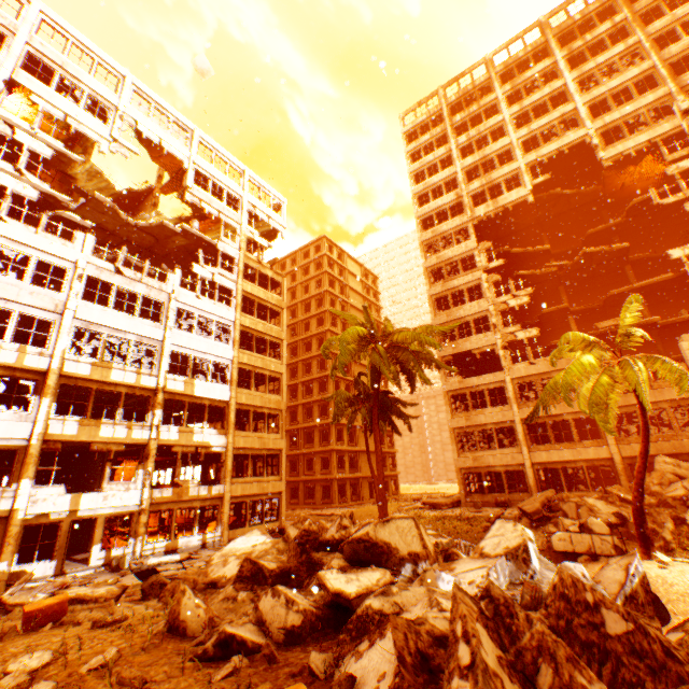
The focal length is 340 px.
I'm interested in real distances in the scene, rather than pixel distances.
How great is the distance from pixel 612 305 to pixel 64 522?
39980 millimetres

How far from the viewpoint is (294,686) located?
3.21 metres

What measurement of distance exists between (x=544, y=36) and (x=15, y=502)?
165ft

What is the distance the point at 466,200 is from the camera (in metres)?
32.1

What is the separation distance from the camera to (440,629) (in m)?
2.93

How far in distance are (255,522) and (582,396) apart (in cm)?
2261

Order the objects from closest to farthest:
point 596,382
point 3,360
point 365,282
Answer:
point 596,382, point 3,360, point 365,282

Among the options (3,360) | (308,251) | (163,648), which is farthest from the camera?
(308,251)

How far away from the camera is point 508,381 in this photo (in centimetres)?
2586

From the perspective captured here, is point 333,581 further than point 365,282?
No

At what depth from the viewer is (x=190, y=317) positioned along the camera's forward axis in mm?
25281

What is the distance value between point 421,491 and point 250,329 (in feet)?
141

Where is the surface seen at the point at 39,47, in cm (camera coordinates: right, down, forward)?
(-1721, -1672, 1942)

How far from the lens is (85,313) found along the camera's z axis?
58.6 feet

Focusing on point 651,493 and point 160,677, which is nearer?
point 160,677

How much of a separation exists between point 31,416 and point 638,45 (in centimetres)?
4665

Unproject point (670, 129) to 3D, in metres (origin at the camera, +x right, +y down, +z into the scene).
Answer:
(22.67, -14.95, 23.98)

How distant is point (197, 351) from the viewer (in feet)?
74.6

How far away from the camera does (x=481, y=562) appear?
20.8 ft

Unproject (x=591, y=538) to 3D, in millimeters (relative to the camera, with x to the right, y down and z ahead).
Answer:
(7508, 5905, 10469)

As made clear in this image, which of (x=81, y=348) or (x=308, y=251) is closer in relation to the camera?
(x=81, y=348)

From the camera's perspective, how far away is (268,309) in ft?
96.0

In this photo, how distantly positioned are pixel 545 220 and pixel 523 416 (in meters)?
19.5
